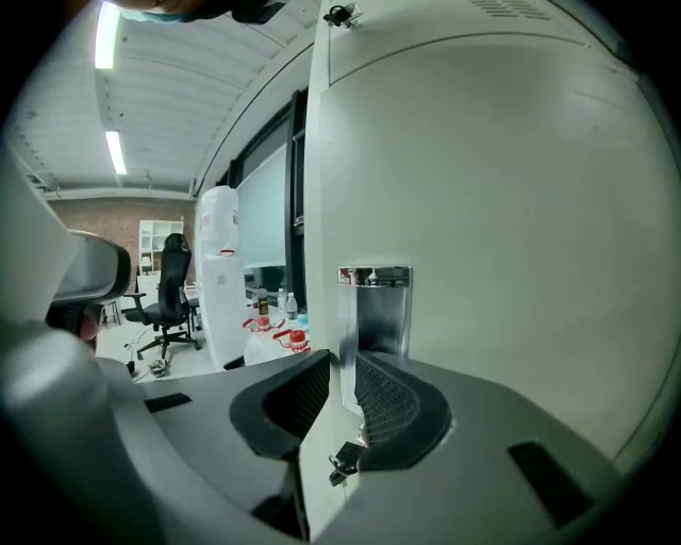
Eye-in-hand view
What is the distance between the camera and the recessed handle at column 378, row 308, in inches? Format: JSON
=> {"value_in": 4}
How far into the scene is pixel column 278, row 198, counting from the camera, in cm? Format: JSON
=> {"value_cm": 142}
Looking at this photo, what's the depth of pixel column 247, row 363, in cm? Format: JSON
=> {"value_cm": 70}
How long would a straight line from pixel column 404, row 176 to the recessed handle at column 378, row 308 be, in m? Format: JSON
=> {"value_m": 0.09}
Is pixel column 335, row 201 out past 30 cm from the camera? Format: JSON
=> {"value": false}
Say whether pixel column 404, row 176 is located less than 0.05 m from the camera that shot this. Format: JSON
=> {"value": false}
